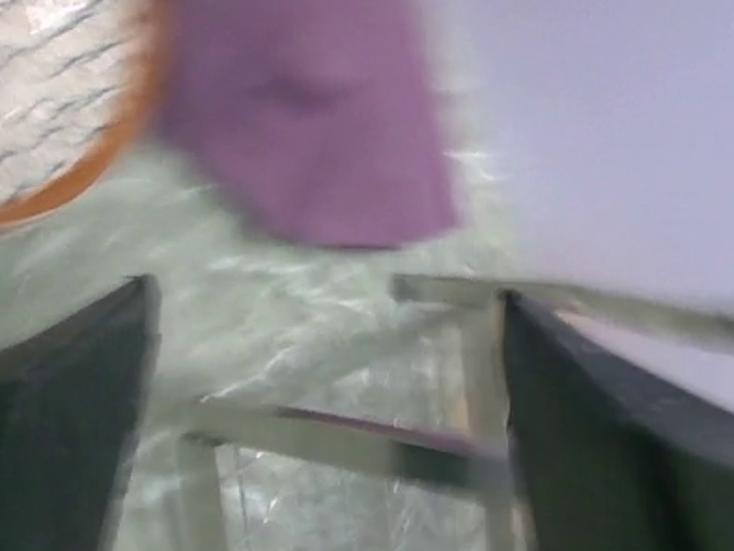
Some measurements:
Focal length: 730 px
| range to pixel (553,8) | 59.4 centimeters |
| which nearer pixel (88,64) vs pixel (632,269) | Pixel (88,64) |
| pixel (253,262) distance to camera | 47.4 centimeters |
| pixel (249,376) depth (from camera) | 47.2 centimeters |
